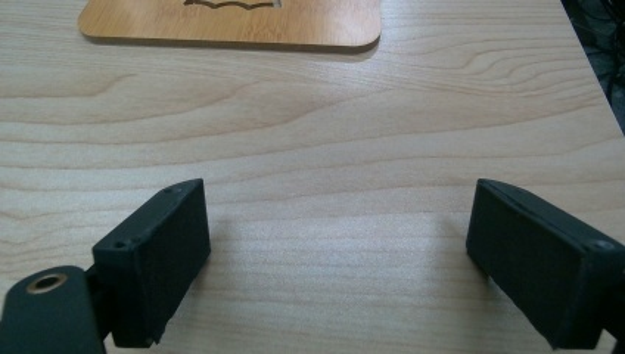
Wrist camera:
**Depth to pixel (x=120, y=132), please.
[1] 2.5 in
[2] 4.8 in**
[2] 4.8 in

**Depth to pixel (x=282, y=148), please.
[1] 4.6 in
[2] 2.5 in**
[1] 4.6 in

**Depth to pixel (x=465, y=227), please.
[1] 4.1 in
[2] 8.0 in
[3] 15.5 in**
[1] 4.1 in

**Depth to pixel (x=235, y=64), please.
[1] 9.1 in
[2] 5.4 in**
[2] 5.4 in

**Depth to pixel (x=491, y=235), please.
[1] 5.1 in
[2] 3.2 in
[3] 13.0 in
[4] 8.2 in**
[2] 3.2 in

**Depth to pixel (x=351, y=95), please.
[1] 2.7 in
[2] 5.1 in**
[2] 5.1 in

